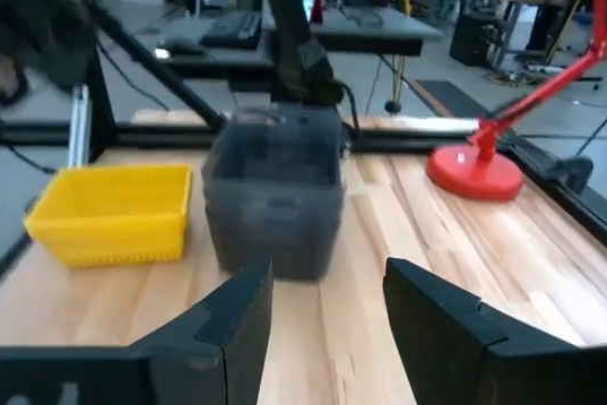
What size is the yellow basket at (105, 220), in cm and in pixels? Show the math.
True size ≈ 15.5 cm
Edges: (25, 220), (187, 212)
Apparent size = √((187 − 25)² + (220 − 212)²) = 162 px
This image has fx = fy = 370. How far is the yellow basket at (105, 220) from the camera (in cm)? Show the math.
Distance = focal length × true size ÷ apparent size = 370 × 15.5 ÷ 162 = 35.4 cm
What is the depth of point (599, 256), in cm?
46.4
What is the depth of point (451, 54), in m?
4.77
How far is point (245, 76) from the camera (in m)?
0.94
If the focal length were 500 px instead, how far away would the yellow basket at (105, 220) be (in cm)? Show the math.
Distance = focal length × true size ÷ apparent size = 500 × 15.5 ÷ 162 = 47.8 cm
